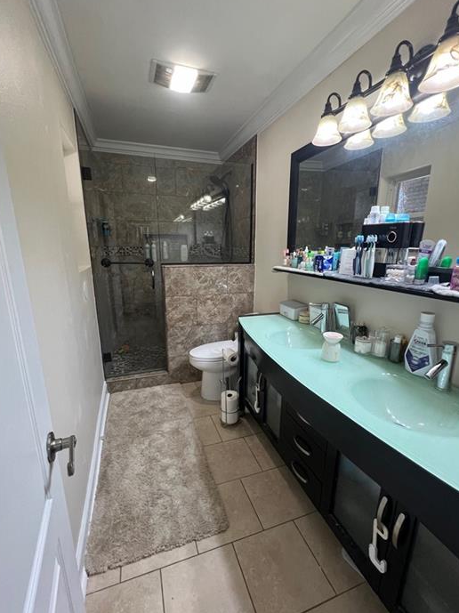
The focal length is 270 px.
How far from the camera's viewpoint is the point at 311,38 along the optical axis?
58.1 inches

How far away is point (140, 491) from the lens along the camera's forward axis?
150 cm

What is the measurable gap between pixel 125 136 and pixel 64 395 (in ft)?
8.37

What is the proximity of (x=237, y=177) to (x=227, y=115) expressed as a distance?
59 centimetres

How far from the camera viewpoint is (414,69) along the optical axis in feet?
3.70

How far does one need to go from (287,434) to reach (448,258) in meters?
1.10

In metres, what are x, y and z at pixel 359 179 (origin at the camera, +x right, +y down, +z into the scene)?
(0.70, -0.68, 1.48)

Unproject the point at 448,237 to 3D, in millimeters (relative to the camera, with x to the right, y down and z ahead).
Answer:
(871, -273, 1087)

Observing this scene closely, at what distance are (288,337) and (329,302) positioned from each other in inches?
13.9

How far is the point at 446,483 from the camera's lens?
652 millimetres

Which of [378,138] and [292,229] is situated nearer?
[378,138]

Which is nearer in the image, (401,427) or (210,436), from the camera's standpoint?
(401,427)

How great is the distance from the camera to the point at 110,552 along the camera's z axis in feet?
3.95

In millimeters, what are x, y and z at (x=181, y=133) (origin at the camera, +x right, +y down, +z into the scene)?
(-452, -1628, 2619)

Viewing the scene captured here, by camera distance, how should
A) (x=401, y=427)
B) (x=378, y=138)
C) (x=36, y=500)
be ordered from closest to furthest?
(x=36, y=500) → (x=401, y=427) → (x=378, y=138)

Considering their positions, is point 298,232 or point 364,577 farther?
point 298,232

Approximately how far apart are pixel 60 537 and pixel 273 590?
96 centimetres

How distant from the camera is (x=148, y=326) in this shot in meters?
2.99

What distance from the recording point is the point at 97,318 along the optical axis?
7.87ft

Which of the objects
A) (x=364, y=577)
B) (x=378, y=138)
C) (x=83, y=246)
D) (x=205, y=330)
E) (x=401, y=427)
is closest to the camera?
(x=401, y=427)

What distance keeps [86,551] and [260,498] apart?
88 centimetres

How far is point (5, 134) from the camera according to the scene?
32.5 inches

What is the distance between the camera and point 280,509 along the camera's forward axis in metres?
1.42
